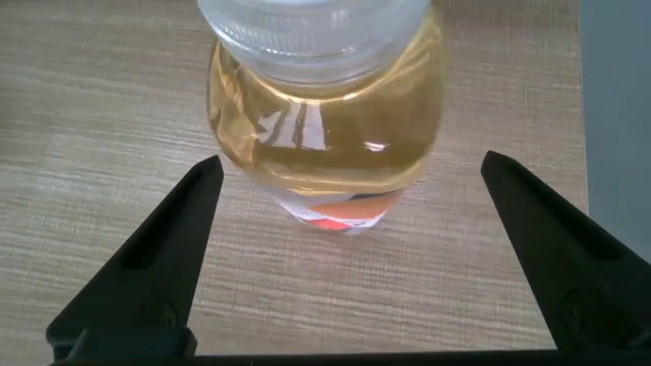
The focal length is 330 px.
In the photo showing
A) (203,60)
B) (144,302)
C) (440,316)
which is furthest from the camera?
(203,60)

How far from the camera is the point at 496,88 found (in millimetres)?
224

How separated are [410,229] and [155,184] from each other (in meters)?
0.171

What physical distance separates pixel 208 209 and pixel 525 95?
0.220 m

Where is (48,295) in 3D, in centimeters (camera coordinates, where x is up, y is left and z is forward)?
(-7.3, 17.4, 20.9)

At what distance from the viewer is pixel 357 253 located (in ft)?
0.667

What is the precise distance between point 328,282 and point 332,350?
0.125 ft

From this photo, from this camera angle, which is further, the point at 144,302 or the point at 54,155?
the point at 54,155

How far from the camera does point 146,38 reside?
255 millimetres

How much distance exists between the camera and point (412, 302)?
19.4 cm

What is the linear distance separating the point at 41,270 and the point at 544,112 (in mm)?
346

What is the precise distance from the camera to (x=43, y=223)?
22.1cm

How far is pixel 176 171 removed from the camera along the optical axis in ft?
0.736

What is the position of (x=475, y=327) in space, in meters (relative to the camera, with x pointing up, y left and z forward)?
(-0.084, -0.088, 0.189)

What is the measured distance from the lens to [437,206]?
0.207 meters

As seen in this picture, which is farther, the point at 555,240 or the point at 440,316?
the point at 440,316

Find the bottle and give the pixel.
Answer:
(326, 132)

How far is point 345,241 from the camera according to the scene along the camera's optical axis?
205 mm
